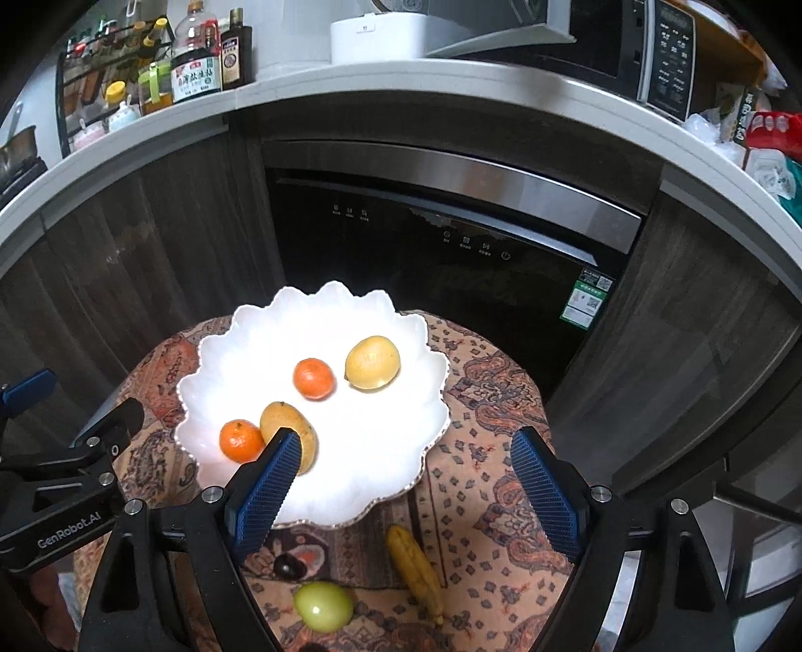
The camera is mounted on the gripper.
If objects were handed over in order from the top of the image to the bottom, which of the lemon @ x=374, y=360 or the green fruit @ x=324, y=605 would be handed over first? The lemon
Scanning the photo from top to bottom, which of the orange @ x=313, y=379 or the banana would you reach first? The orange
